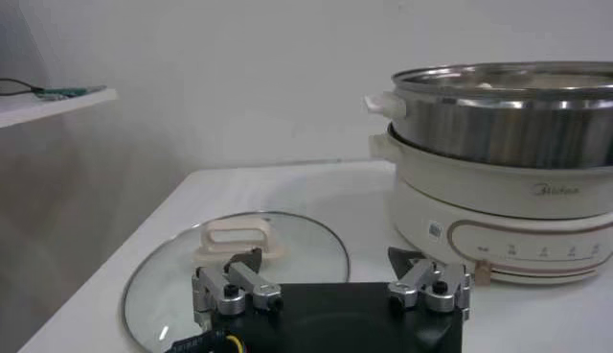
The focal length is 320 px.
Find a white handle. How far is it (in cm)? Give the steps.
Position in the image: (386, 105)
Opposite edges: (366, 105), (405, 105)
Size in pixels = 405 − 366 = 39 px
Actual size ≈ 4.8 cm
Distance = focal length × actual size / size in pixels = 320 × 4.8 / 39 = 39.4 cm
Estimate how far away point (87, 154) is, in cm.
76.0
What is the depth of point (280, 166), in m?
0.75
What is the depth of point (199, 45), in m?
0.66
